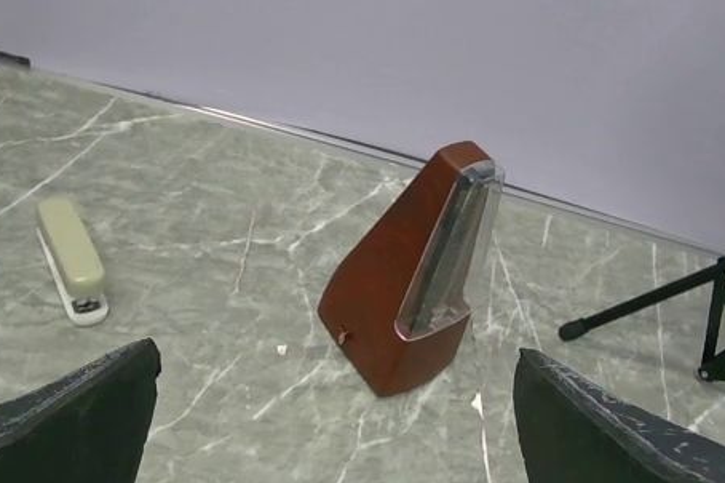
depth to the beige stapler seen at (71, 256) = 457 millimetres
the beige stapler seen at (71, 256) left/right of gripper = left
